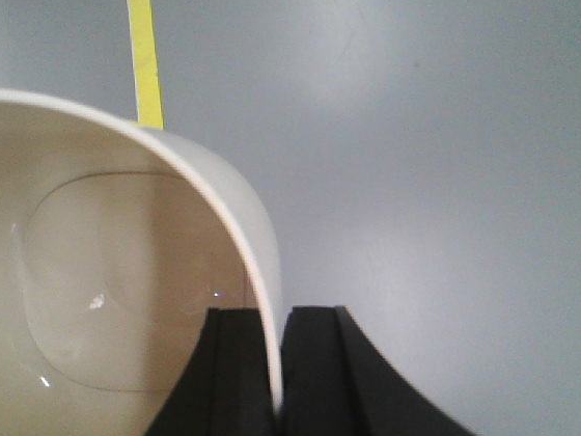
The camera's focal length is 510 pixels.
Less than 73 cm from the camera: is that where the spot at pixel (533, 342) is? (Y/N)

N

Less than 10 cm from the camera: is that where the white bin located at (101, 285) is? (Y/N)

N

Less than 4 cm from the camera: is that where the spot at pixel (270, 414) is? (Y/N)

N

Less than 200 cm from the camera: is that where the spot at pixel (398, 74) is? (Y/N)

Y

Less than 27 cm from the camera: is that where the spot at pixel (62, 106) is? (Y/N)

Y

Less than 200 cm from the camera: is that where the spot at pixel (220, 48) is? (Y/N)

Y

